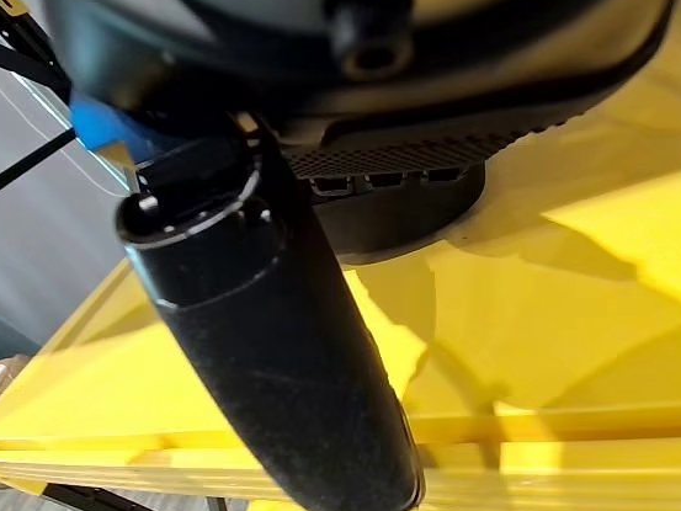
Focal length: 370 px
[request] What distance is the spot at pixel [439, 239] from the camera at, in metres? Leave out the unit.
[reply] 0.175
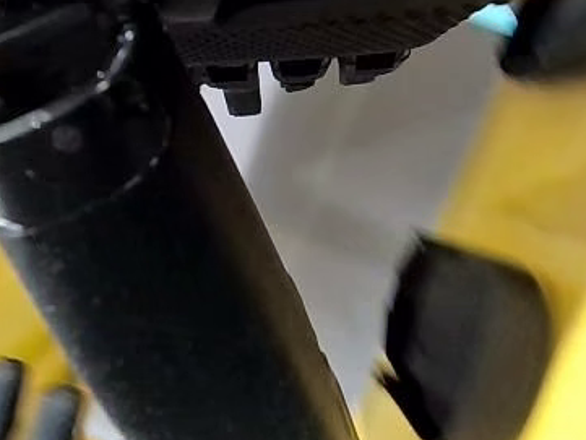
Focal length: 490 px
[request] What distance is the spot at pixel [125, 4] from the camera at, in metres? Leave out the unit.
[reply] 0.050
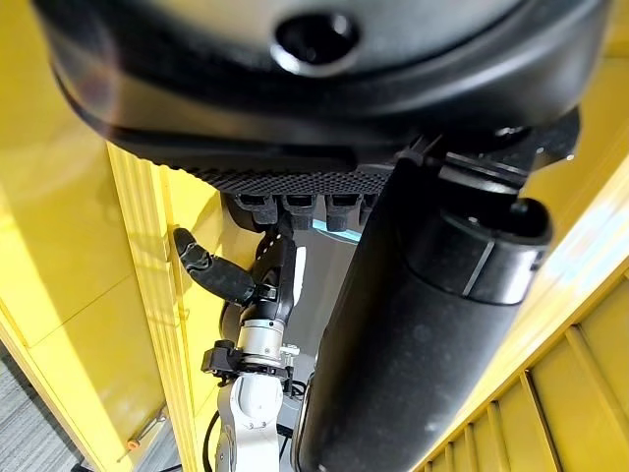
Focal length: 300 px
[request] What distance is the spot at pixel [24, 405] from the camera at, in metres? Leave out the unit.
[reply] 0.796
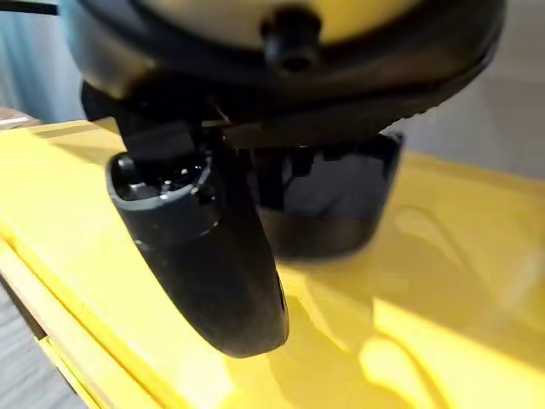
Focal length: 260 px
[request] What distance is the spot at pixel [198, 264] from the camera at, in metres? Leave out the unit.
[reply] 0.050
